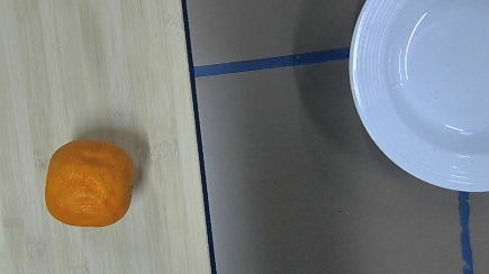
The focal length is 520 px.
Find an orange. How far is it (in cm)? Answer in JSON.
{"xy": [91, 173], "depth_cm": 41.6}
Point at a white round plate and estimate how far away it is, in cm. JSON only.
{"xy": [453, 49], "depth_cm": 46.5}
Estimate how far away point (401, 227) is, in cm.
48.9
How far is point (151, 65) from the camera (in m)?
0.47
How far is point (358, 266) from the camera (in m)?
0.49
